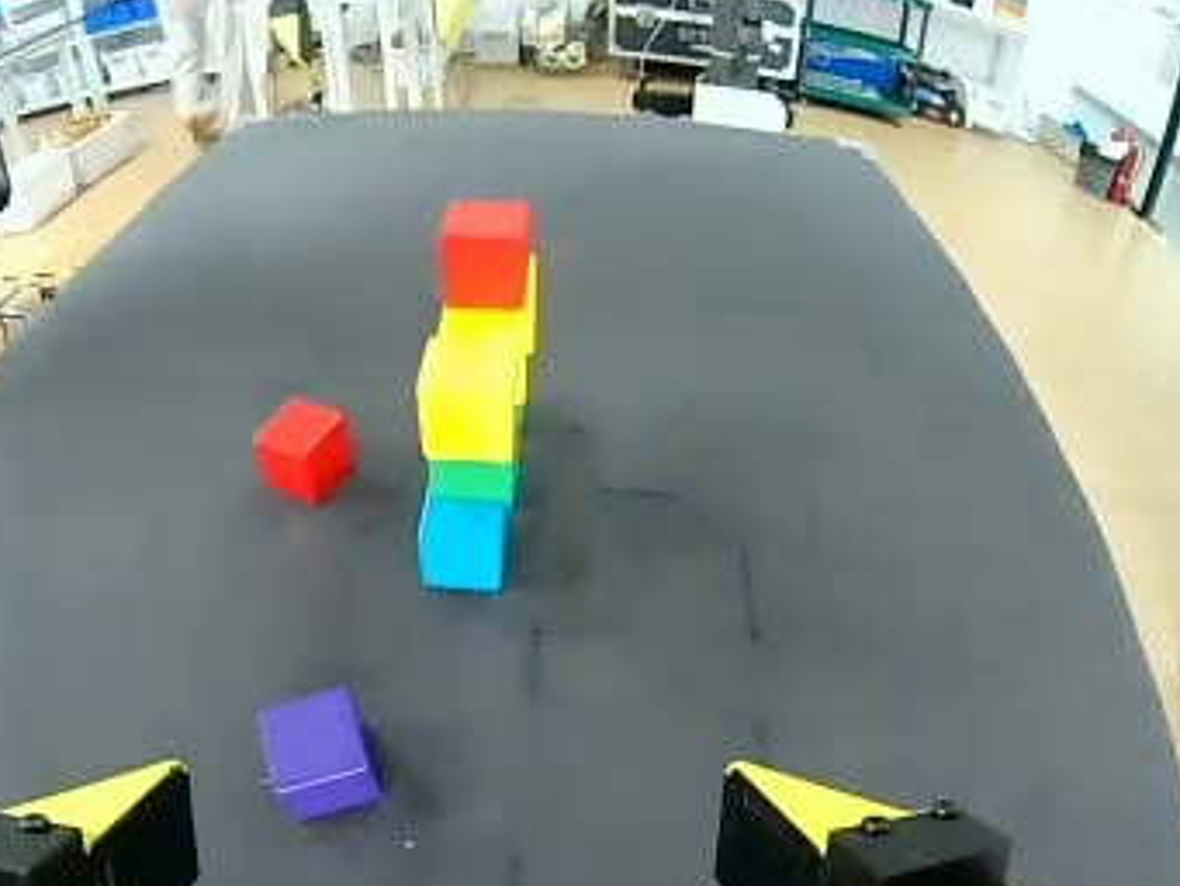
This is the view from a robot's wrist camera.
Prompt: Looking at this photo, which side of the red cube seen at x=302, y=448 holds the green cube seen at x=486, y=482, right or left?
a. right
b. left
Response: a

Prompt: In the camera image, is it false that the green cube seen at x=486, y=482 isn't on the red cube seen at x=302, y=448's left?
a. yes
b. no
Response: b

